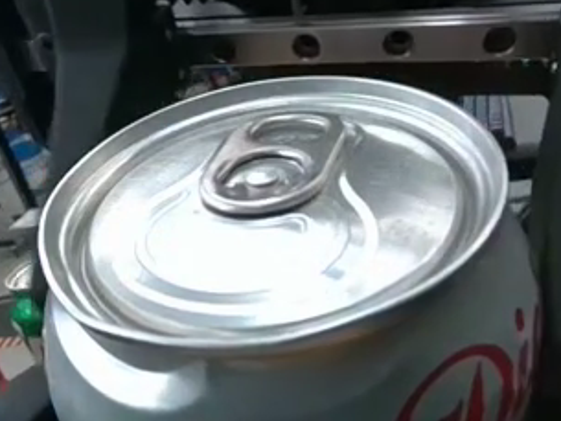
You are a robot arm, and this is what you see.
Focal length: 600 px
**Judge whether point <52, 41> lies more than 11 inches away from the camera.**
no

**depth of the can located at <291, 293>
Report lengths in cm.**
about 6.0 centimetres

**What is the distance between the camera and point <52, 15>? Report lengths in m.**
about 0.122 metres

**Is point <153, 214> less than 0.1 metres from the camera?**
yes

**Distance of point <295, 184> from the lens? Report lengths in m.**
about 0.070 metres

